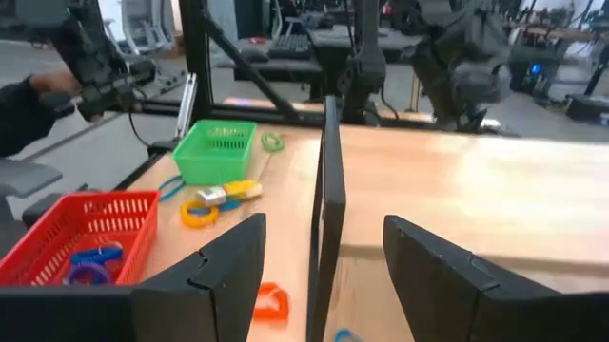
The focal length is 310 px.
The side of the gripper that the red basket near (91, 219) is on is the left.
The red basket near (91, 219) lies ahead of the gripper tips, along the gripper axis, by 9.5 in.
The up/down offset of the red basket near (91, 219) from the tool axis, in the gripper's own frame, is 5.2 in down.
